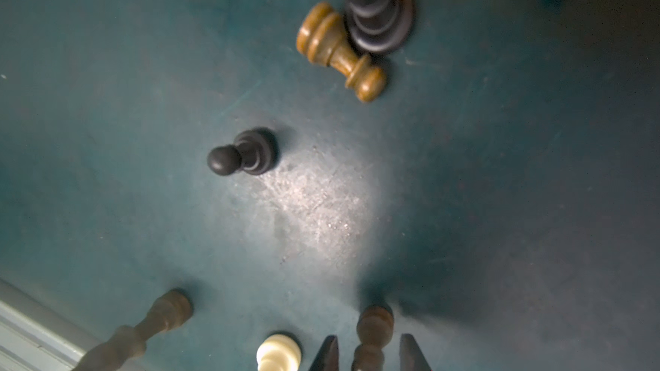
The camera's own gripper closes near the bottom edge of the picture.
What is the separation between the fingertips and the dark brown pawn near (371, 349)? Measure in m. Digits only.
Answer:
0.005
